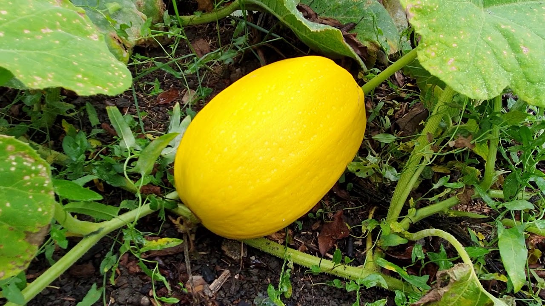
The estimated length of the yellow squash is 0.213 metres.
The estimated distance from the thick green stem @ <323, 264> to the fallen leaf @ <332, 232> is 0.049 metres.
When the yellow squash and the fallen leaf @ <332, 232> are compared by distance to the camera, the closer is the yellow squash.
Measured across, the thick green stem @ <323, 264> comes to 0.013 metres.
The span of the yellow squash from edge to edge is 0.148 metres.
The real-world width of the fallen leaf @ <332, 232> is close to 0.026 metres.
